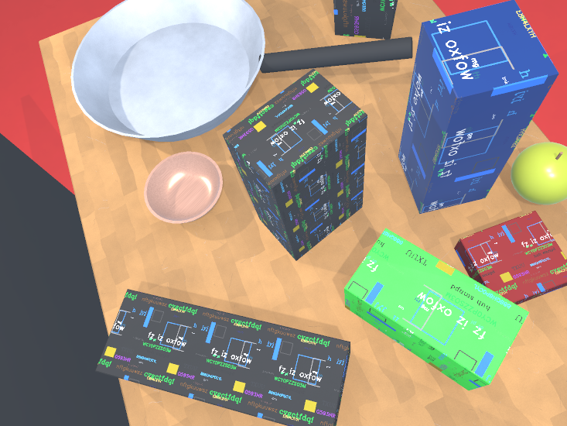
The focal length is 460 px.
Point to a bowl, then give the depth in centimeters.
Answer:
(183,187), 52.7 centimeters

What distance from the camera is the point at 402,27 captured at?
588 millimetres

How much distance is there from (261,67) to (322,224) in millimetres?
211

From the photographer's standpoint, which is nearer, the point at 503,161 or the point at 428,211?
the point at 503,161

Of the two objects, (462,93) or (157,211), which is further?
(157,211)

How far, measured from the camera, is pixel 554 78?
12.27 inches

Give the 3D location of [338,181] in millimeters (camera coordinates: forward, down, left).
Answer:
(400, -27, -47)

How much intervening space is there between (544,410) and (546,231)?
0.512 feet

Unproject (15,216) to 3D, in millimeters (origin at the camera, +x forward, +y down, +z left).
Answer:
(719, 5, 411)

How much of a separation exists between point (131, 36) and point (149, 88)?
9.1 cm

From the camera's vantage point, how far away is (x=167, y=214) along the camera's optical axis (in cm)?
50.5

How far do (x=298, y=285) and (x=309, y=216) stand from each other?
3.47 inches

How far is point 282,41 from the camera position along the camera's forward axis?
23.78 inches

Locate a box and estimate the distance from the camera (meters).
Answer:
[302,161], 0.335 meters

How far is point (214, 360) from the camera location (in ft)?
1.25

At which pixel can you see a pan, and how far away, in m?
[188, 61], 0.605 m

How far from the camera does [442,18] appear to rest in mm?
339

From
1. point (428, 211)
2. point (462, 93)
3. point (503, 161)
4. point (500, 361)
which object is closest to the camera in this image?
point (462, 93)

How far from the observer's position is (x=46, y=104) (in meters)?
1.71

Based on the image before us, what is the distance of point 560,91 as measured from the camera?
1.45m
